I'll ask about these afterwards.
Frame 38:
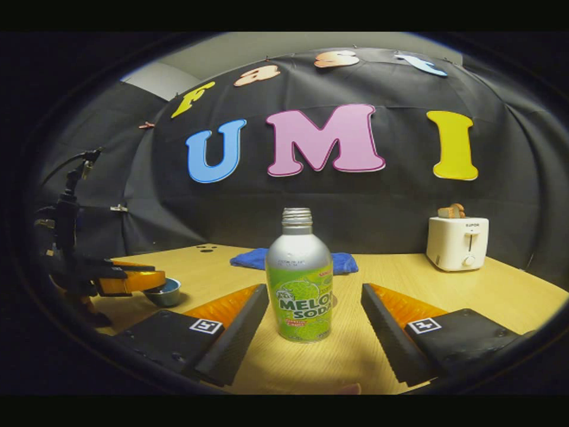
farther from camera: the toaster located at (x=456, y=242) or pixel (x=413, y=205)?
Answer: pixel (x=413, y=205)
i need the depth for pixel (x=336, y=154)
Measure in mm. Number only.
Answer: 567
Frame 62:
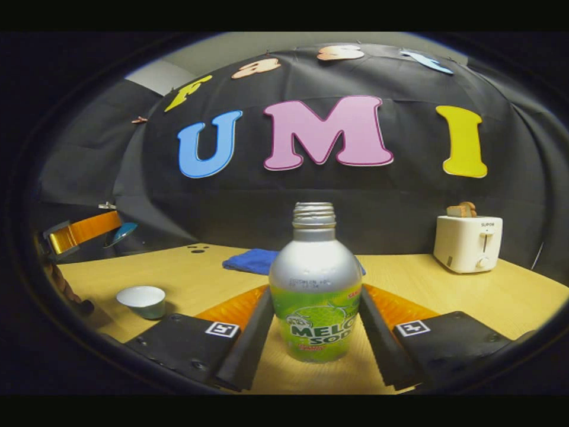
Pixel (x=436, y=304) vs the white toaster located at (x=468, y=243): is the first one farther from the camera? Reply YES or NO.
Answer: NO
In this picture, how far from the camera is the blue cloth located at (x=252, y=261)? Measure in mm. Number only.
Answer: 483
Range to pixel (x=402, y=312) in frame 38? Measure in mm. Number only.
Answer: 86
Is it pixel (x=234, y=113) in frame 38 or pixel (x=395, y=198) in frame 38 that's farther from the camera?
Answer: pixel (x=234, y=113) in frame 38
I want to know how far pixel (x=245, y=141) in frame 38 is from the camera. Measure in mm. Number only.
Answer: 682
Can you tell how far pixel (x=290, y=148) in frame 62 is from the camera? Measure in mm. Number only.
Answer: 564
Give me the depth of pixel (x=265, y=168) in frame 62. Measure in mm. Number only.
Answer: 603
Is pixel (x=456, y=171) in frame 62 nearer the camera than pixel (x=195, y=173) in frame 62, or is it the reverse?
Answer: pixel (x=456, y=171) in frame 62
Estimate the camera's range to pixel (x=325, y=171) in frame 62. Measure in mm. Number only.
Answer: 539
